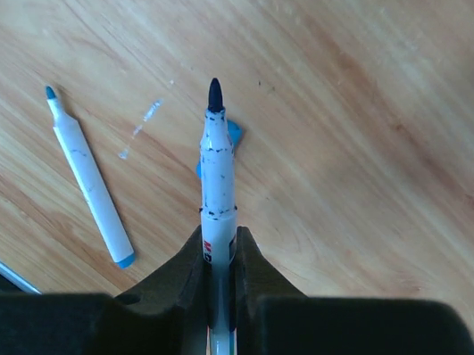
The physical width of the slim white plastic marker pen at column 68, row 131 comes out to 1.3 cm.
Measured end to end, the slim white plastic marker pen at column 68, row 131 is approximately 11.2 cm.
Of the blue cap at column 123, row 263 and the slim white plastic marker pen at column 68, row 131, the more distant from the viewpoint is the blue cap.
